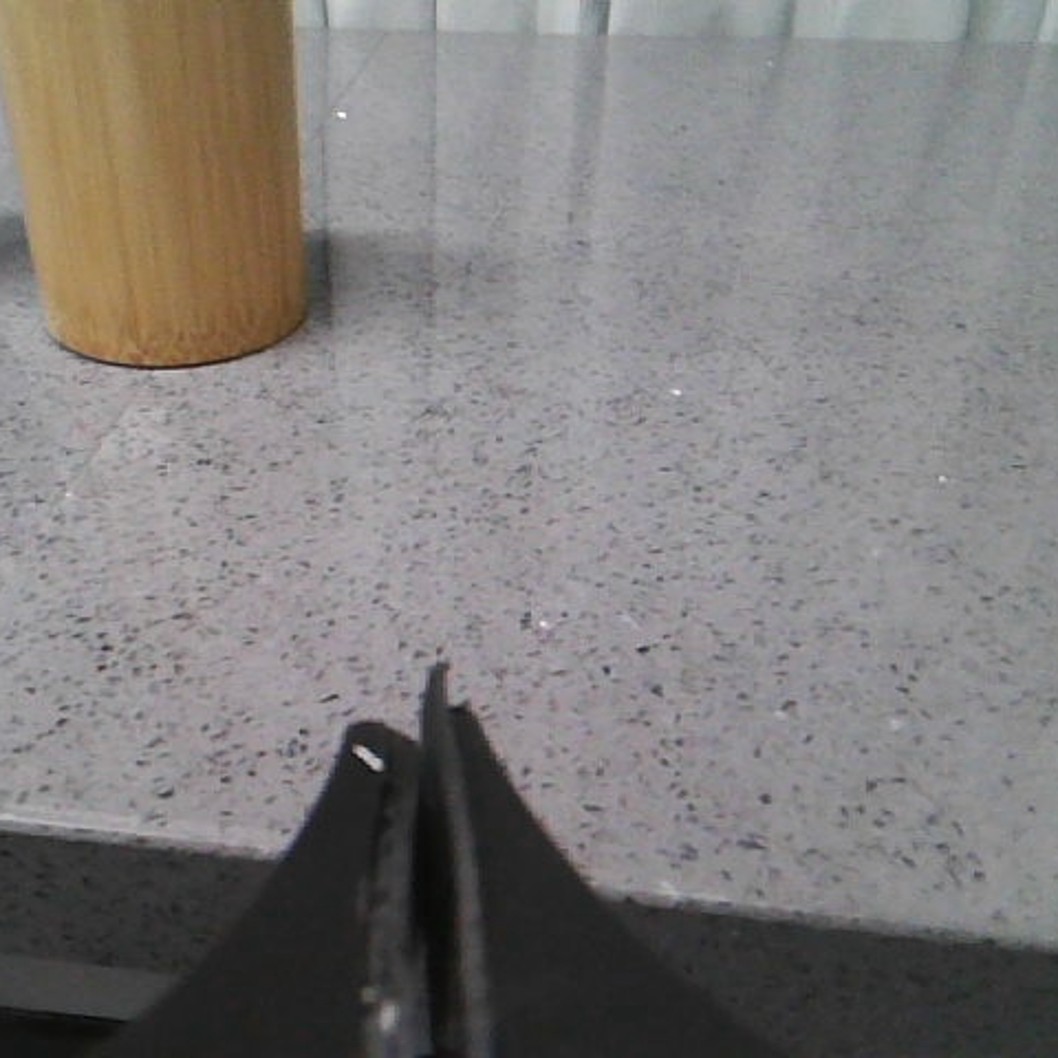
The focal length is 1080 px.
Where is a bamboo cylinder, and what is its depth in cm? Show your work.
Position in the image: (148, 109)
Edges: (23, 186), (298, 172)
Apparent span = √((298 − 23)² + (186 − 172)²) = 275 px
True span ≈ 7.6 cm
Depth = focal length × true span / apparent span = 1080 × 7.6 / 275 = 29.8 cm
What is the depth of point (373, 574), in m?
0.233
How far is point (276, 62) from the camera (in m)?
0.292
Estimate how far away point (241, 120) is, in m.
0.287
